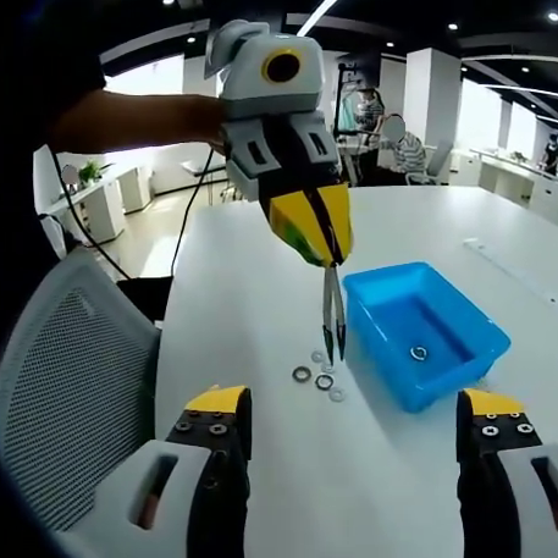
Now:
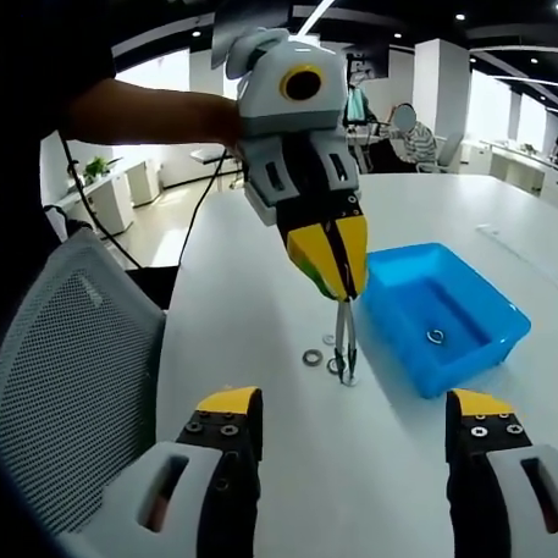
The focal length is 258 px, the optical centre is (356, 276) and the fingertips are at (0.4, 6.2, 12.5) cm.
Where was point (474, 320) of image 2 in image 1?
[457, 337]
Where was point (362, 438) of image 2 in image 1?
[349, 450]
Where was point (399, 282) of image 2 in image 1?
[384, 301]
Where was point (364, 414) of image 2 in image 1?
[351, 428]
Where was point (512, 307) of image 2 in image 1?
[492, 324]
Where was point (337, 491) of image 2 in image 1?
[326, 499]
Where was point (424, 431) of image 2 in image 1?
[409, 443]
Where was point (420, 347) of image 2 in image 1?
[404, 364]
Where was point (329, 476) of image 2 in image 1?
[318, 485]
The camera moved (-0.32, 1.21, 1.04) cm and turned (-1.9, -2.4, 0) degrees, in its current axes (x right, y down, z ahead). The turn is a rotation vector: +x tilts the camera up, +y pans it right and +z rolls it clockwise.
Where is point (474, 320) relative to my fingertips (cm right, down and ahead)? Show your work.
Match in image 1: (457, 337)
Lens distortion: small
With the camera's turn undone = (457, 337) rotated by (1.9, 2.4, 0) degrees = (469, 329)
Shift in y = 329 − 320 = 9 px, too small to triangulate
Estimated depth ≈ 27.1 cm
Right of the camera ≈ 13.4 cm
Down from the camera ≈ 5.0 cm
Offset = (right, down, depth) − fingertips = (13.4, 5.0, 27.1) − (0.4, 6.2, 12.5) = (13.0, -1.2, 14.6) cm
Between the fingers? no
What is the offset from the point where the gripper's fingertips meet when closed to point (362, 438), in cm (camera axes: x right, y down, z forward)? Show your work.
Match in image 1: (349, 450)
Lens distortion: too large to triangulate
Estimated depth ≈ 17.0 cm
Right of the camera ≈ 0.4 cm
Down from the camera ≈ 12.5 cm
Offset = (right, down, depth) − fingertips = (0.4, 12.5, 17.0) − (0.4, 6.2, 12.5) = (0.0, 6.3, 4.5) cm
Between the fingers? no
